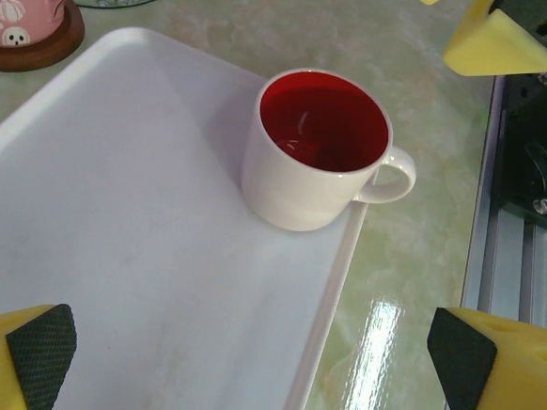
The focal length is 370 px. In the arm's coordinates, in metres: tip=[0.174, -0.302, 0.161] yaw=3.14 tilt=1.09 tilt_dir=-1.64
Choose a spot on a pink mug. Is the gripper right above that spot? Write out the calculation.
Pink mug: pixel (7, 3)
Spot straight below the gripper: (219, 370)
Gap right in the image ≈ -0.178 m
Gap up in the image ≈ 0.241 m
Image right, in the arm's axes = (cos(yaw), sin(yaw)) = (cos(3.14), sin(3.14)) = (-1.000, 0.002)
Image up, in the arm's axes = (-sin(yaw), cos(yaw)) = (-0.002, -1.000)
Move = gap right * image right + gap up * image up = -0.178 * (-1.000, 0.002) + 0.241 * (-0.002, -1.000) = (0.178, -0.241) m
New position = tip + move = (0.174, -0.302) + (0.178, -0.241) = (0.352, -0.543) m
Length of the move = sqrt(0.178^2 + (-0.241)^2) = 0.300 m
Lined up (within 0.02 m)? 0.300 >= 0.02, so no
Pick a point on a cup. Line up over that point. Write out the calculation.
Cup: pixel (320, 134)
Spot straight below the gripper: (219, 370)
Gap right in the image ≈ 0.067 m
Gap up in the image ≈ 0.159 m
Image right, in the arm's axes = (cos(yaw), sin(yaw)) = (cos(3.14), sin(3.14)) = (-1.000, 0.002)
Image up, in the arm's axes = (-sin(yaw), cos(yaw)) = (-0.002, -1.000)
Move = gap right * image right + gap up * image up = 0.067 * (-1.000, 0.002) + 0.159 * (-0.002, -1.000) = (-0.067, -0.159) m
New position = tip + move = (0.174, -0.302) + (-0.067, -0.159) = (0.107, -0.461) m
Length of the move = sqrt((-0.067)^2 + (-0.159)^2) = 0.173 m
Lined up to begin with (within 0.02 m)? 0.173 >= 0.02, so no
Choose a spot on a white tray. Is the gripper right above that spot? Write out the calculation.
White tray: pixel (97, 204)
Spot straight below the gripper: (219, 370)
Gap right in the image ≈ -0.091 m
Gap up in the image ≈ 0.102 m
Image right, in the arm's axes = (cos(yaw), sin(yaw)) = (cos(3.14), sin(3.14)) = (-1.000, 0.002)
Image up, in the arm's axes = (-sin(yaw), cos(yaw)) = (-0.002, -1.000)
Move = gap right * image right + gap up * image up = -0.091 * (-1.000, 0.002) + 0.102 * (-0.002, -1.000) = (0.091, -0.102) m
New position = tip + move = (0.174, -0.302) + (0.091, -0.102) = (0.265, -0.404) m
Length of the move = sqrt(0.091^2 + (-0.102)^2) = 0.137 m
Lined up (within 0.02 m)? 0.137 >= 0.02, so no
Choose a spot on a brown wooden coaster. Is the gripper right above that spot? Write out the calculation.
Brown wooden coaster: pixel (49, 52)
Spot straight below the gripper: (219, 370)
Gap right in the image ≈ -0.162 m
Gap up in the image ≈ 0.243 m
Image right, in the arm's axes = (cos(yaw), sin(yaw)) = (cos(3.14), sin(3.14)) = (-1.000, 0.002)
Image up, in the arm's axes = (-sin(yaw), cos(yaw)) = (-0.002, -1.000)
Move = gap right * image right + gap up * image up = -0.162 * (-1.000, 0.002) + 0.243 * (-0.002, -1.000) = (0.162, -0.243) m
New position = tip + move = (0.174, -0.302) + (0.162, -0.243) = (0.336, -0.545) m
Length of the move = sqrt(0.162^2 + (-0.243)^2) = 0.292 m
Lined up (within 0.02 m)? 0.292 >= 0.02, so no
